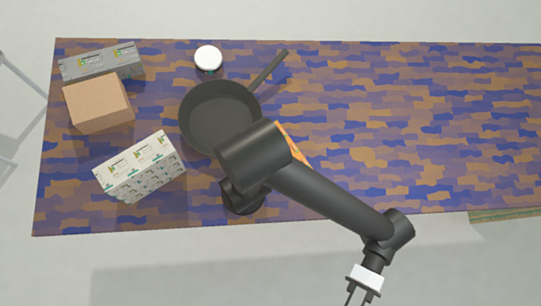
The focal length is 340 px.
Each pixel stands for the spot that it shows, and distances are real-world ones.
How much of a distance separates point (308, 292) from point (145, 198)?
3.694ft

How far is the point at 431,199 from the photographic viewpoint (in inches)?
39.65

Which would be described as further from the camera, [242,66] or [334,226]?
[334,226]

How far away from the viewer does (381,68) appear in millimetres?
1117

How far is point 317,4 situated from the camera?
2229 millimetres

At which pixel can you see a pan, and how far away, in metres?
[220,109], 1.004 metres

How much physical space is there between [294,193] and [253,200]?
22.8cm

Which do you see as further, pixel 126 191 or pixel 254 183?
pixel 126 191

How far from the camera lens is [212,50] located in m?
1.022

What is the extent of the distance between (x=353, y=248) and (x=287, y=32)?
1.365m

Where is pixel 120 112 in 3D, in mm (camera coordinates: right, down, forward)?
(-402, -107, 904)

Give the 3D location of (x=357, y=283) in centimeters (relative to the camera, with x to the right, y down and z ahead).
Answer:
(20.3, 30.5, 78.7)

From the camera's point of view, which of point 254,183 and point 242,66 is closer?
point 254,183

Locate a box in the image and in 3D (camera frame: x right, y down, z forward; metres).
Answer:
[140,169], at (-0.285, 0.036, 0.737)

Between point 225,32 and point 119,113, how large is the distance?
1.347m

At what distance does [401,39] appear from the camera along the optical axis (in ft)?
7.312

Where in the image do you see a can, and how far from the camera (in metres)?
[208,60], 1.011 metres

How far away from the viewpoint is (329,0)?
2.250 metres

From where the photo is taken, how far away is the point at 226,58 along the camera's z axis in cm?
106.0

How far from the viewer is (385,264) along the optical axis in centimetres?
81.9
